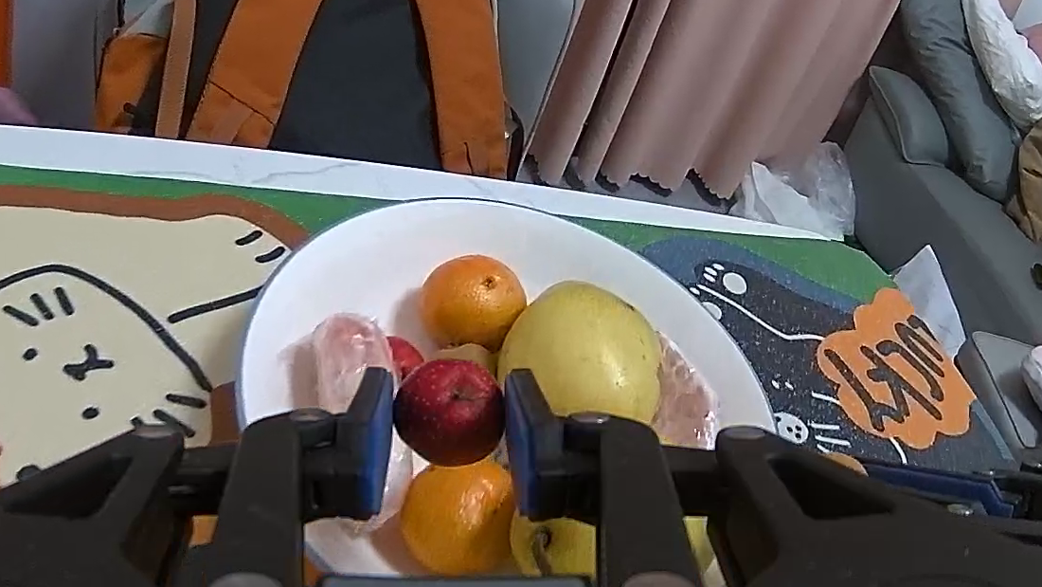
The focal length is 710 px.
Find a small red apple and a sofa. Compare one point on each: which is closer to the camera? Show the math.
Small red apple: pixel (451, 409), depth: about 13.7 cm
Sofa: pixel (962, 155), depth: about 161.5 cm
Comparison: 13.7 < 161.5
Closer: small red apple
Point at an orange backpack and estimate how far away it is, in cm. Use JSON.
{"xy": [318, 32], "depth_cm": 57.8}
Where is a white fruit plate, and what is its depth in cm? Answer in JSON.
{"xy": [356, 260], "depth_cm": 28.5}
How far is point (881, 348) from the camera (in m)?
0.392
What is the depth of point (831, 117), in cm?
191.3
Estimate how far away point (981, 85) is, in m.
1.584
